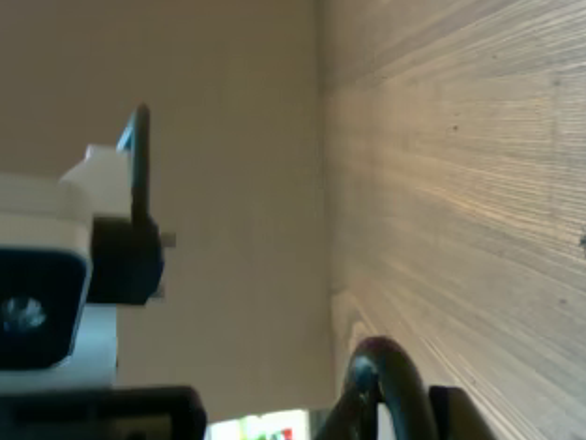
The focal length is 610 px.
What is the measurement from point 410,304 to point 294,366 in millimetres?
438

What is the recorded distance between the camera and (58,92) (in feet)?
2.867

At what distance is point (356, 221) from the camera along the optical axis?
0.773 m

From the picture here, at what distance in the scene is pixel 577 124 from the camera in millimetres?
294

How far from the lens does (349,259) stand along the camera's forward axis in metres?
0.827

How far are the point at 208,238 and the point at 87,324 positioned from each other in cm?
76.7

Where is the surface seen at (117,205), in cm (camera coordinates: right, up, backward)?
(-4.0, 0.4, -15.1)

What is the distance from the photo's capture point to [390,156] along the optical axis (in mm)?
609

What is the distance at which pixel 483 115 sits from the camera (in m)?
0.398

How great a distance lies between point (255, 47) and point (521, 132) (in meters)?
0.609

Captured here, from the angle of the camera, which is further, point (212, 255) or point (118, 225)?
point (212, 255)

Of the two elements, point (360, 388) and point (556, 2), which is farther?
point (556, 2)

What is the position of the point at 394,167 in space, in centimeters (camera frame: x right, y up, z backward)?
(10.3, 5.3, -60.5)

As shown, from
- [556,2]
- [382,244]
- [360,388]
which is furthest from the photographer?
[382,244]

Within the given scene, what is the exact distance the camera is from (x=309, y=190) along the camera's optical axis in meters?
0.944

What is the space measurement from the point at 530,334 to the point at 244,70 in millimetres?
645

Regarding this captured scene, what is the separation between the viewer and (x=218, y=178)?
921 millimetres

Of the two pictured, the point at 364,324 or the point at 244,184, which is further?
the point at 244,184

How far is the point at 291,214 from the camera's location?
0.946 metres

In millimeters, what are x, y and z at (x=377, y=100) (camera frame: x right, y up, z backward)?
(90, 127, -636)

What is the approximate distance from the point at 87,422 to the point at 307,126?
78.1 cm

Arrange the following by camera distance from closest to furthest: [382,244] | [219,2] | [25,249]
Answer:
1. [25,249]
2. [382,244]
3. [219,2]

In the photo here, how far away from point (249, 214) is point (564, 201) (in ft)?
2.159
